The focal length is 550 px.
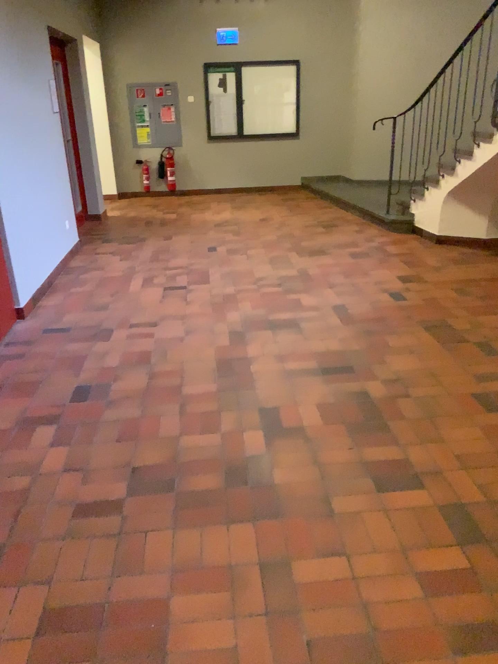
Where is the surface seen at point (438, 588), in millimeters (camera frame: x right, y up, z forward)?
(615, -852, 1778)

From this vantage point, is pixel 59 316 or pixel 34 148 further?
pixel 34 148

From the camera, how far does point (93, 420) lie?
2.80 m

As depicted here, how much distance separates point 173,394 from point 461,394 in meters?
1.54

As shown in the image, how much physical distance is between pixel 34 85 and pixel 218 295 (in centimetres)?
240

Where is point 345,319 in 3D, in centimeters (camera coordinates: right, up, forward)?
(69, 4, 394)

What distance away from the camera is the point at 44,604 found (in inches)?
69.8

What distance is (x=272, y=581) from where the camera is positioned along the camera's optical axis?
1.83 meters

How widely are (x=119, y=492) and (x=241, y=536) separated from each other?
570mm

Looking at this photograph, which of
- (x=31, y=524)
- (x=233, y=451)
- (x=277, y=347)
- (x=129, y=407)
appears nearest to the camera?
(x=31, y=524)

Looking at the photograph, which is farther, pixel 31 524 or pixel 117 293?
pixel 117 293

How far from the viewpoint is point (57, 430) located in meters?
2.71

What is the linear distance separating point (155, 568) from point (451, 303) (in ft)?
10.2

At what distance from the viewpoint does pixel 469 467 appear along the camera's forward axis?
2342 millimetres

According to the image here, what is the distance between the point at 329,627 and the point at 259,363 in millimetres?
1816

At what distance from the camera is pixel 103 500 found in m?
2.23

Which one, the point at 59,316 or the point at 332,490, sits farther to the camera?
the point at 59,316

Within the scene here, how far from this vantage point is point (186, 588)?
1811 mm

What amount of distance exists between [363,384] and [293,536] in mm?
1229

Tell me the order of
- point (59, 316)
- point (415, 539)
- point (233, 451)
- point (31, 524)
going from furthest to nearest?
point (59, 316) > point (233, 451) > point (31, 524) > point (415, 539)

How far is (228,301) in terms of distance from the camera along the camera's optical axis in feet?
14.3

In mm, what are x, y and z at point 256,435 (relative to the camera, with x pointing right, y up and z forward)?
(42, -531, 2635)

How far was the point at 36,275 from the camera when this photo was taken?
4434mm
